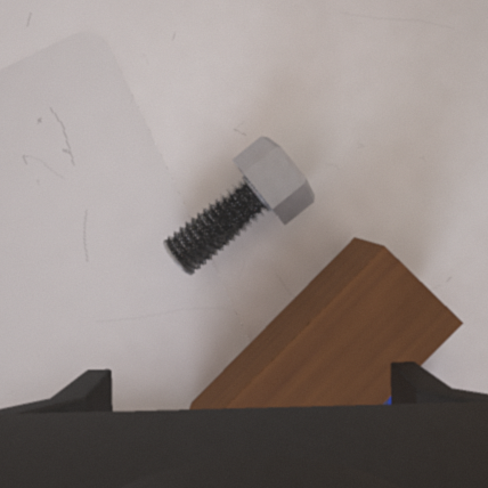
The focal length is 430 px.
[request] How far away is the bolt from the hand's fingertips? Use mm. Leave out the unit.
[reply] 71
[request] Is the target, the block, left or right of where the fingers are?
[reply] right
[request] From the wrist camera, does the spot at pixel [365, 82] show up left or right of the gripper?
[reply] right
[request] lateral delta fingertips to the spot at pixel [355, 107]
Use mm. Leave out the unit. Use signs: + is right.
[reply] +48
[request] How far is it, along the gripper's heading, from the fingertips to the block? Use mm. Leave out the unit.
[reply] 17
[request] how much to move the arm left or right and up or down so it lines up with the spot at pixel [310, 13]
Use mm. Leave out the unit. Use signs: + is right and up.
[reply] (+27, +149)
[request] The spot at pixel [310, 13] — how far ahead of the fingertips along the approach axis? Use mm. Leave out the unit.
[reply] 64
